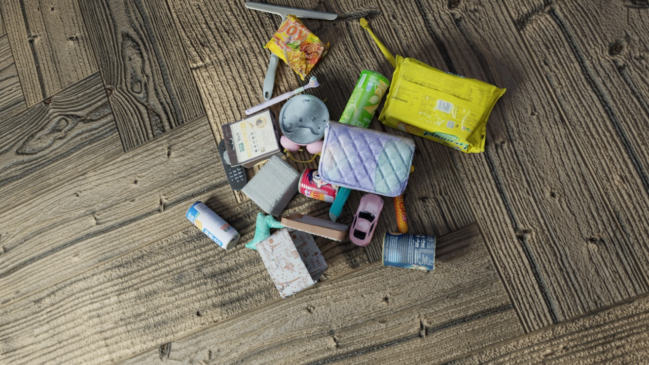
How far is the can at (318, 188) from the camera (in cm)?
106.4
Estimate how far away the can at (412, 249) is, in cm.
100.0
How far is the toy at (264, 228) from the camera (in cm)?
110.5
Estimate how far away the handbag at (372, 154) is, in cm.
98.9
